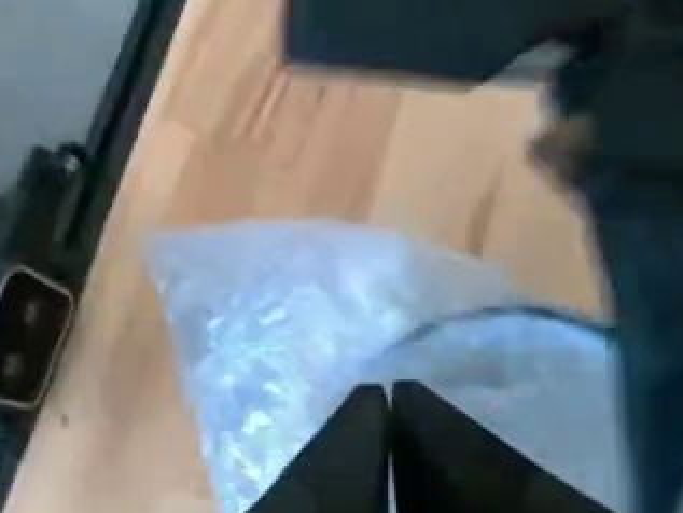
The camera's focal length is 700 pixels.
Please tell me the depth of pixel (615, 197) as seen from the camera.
Pixel (615, 197) lies at roughly 0.122m from the camera.
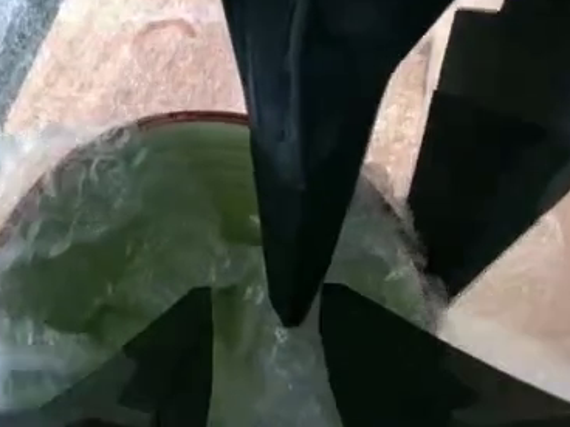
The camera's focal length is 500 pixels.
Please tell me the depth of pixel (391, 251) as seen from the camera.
Pixel (391, 251) lies at roughly 0.125m from the camera.
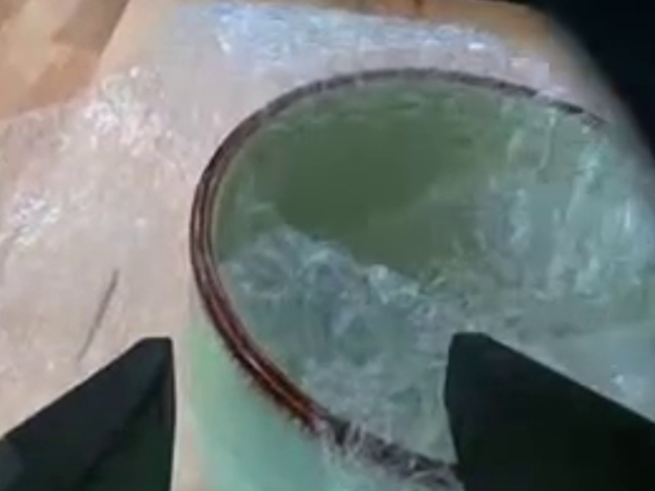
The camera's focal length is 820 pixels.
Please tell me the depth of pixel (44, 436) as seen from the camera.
Pixel (44, 436) lies at roughly 0.071m from the camera.
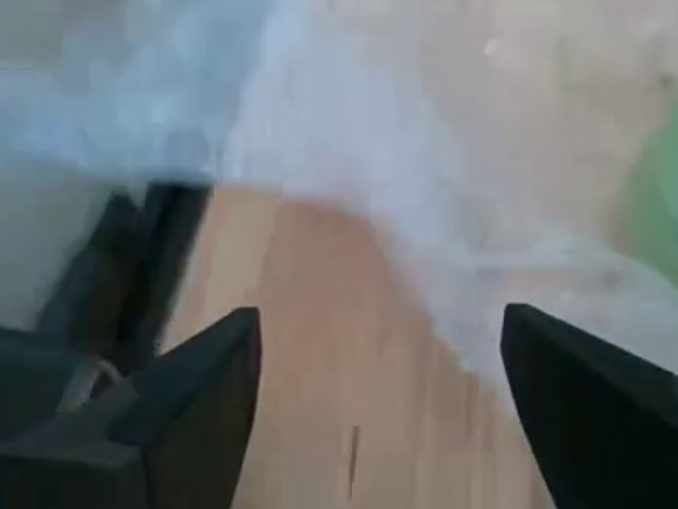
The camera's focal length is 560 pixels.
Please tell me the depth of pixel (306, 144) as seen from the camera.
Pixel (306, 144) lies at roughly 0.187m from the camera.
